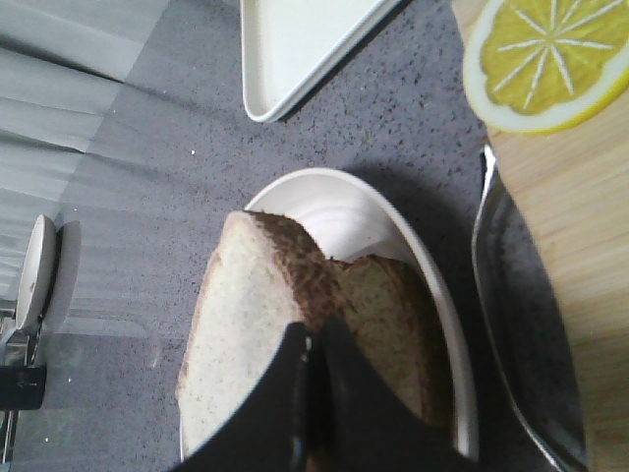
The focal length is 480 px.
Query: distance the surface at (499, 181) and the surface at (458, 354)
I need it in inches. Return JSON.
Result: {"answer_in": 2.3}
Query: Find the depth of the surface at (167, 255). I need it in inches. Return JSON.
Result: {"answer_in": 17.0}
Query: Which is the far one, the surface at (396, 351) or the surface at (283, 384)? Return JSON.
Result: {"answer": "surface at (396, 351)"}
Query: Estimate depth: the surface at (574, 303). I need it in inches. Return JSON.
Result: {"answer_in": 5.0}
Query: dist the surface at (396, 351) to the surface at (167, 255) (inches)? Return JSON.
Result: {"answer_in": 12.2}
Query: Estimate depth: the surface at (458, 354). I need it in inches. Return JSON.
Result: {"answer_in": 5.5}
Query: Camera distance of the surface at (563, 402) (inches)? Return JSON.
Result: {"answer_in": 5.4}
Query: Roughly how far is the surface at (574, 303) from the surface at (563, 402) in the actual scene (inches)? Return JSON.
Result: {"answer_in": 1.2}
